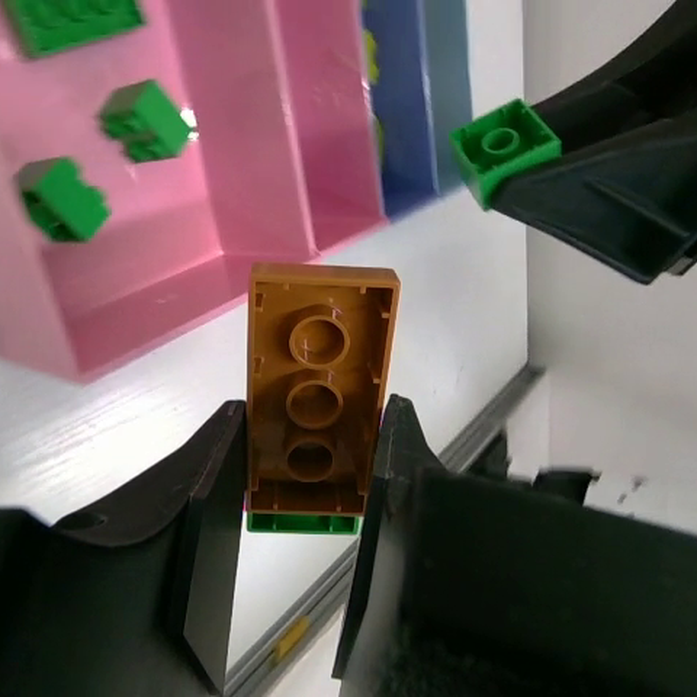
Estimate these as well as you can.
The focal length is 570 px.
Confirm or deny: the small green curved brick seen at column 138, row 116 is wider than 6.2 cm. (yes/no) No.
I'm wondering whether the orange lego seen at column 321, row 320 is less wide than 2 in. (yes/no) Yes.
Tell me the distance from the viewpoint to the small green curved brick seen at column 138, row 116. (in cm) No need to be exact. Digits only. 26
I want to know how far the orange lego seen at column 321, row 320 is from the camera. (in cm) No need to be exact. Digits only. 12
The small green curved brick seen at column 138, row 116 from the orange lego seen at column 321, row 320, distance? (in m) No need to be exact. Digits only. 0.19
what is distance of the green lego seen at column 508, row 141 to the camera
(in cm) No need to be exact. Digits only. 22
